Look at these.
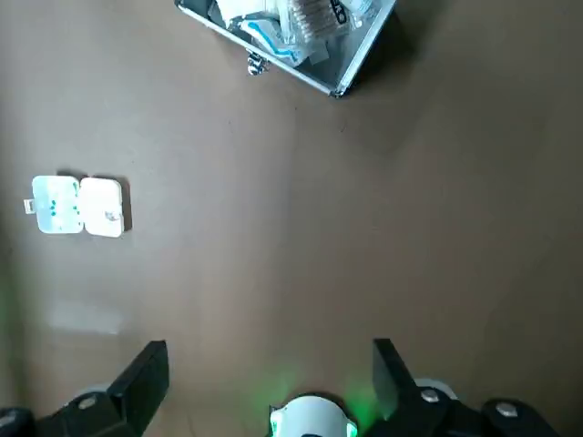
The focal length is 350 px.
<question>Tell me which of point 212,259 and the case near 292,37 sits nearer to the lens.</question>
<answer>The case near 292,37 sits closer.</answer>
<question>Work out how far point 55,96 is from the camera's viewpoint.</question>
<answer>Somewhere near 61.9 centimeters.</answer>
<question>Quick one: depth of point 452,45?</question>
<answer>It's about 52.0 centimeters away.</answer>
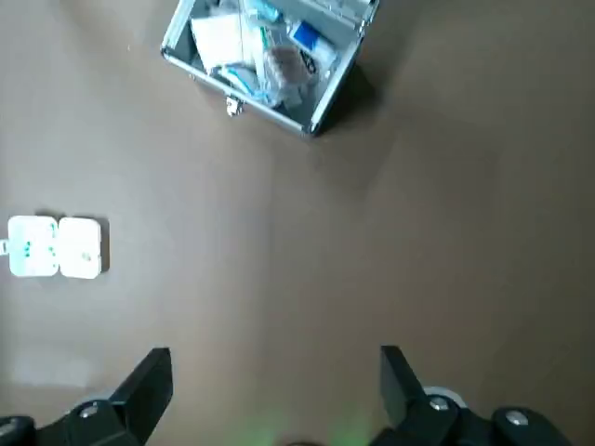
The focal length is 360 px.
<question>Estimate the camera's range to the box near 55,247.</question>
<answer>Close to 66.5 centimeters.</answer>
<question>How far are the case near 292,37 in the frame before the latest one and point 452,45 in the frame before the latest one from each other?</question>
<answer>That's roughly 24.0 centimeters.</answer>
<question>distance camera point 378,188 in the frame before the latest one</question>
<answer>It's 59.7 centimeters away.</answer>
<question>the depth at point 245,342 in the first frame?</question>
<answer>It's roughly 72.6 centimeters from the lens.</answer>
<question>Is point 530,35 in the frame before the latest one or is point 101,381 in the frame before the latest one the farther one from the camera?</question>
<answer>Point 101,381 in the frame before the latest one is deeper.</answer>
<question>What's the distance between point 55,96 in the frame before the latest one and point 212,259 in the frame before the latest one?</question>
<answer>~40.1 centimeters</answer>
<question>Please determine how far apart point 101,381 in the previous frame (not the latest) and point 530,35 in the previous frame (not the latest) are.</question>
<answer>About 105.5 centimeters.</answer>
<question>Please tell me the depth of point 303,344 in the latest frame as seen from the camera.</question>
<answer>I'd estimate 67.8 centimeters.</answer>
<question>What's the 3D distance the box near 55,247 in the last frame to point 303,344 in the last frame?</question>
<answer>~49.6 centimeters</answer>
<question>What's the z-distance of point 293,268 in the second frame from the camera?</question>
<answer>It's roughly 65.9 centimeters from the lens.</answer>
